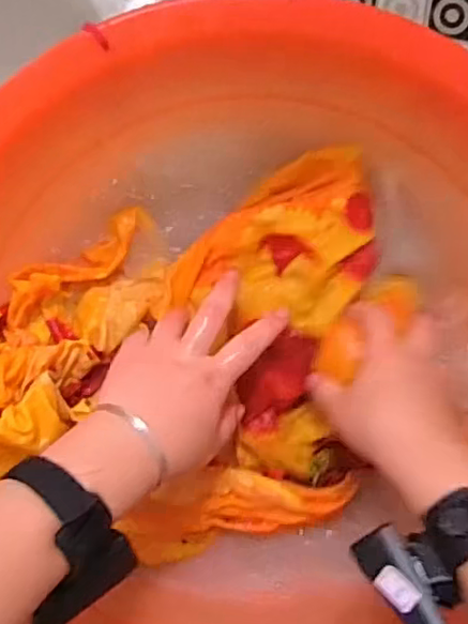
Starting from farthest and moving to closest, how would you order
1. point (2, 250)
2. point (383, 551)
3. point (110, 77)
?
1. point (2, 250)
2. point (110, 77)
3. point (383, 551)

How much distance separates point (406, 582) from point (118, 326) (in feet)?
0.865

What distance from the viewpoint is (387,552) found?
0.372 m

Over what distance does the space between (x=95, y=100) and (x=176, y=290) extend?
0.144 metres

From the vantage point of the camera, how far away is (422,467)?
0.379 meters

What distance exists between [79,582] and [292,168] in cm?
31.5

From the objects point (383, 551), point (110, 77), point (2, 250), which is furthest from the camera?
point (2, 250)

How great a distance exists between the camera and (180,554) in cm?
50.2

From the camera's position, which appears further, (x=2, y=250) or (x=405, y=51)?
(x=2, y=250)

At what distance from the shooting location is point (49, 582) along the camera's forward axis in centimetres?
31.5

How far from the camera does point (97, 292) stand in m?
0.507

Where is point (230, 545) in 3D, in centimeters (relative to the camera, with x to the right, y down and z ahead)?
(-0.3, 18.4, 51.2)

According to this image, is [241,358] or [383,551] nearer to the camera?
[383,551]

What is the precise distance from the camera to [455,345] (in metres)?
0.518

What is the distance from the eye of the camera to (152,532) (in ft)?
1.640

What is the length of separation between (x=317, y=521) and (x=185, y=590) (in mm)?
112

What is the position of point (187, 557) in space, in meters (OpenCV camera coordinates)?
(-0.036, 0.190, 0.502)

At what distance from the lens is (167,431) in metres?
0.389

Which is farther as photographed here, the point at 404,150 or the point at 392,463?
the point at 404,150

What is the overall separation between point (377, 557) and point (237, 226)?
239 mm

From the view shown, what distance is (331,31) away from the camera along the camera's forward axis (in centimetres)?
40.6

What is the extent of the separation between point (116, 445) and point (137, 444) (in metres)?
0.014

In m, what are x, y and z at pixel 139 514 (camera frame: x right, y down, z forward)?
(-0.073, 0.157, 0.501)
